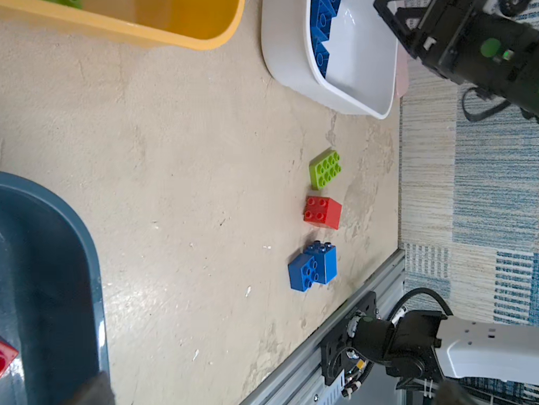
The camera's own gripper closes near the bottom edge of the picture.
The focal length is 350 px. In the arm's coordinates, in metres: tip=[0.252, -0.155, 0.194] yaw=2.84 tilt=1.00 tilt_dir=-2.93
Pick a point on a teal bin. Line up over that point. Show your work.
Teal bin: at (6, 243)
Where the gripper would land: (53, 300)
Offset right in the image: about -0.010 m
Offset up in the image: about 0.026 m
Image right, in the arm's axes = (cos(yaw), sin(yaw)) = (cos(2.84), sin(2.84)) = (-0.955, 0.297)
Image up, in the arm's axes = (-sin(yaw), cos(yaw)) = (-0.297, -0.955)
Move = offset right * image right + offset up * image up = -0.010 * (-0.955, 0.297) + 0.026 * (-0.297, -0.955) = (0.002, -0.028) m
New position = tip + move = (0.252, -0.155) + (0.002, -0.028) = (0.254, -0.183) m
Distance to move = sqrt(0.002^2 + (-0.028)^2) = 0.028 m
Lined up to begin with (within 0.02 m)? 0.028 >= 0.02, so no
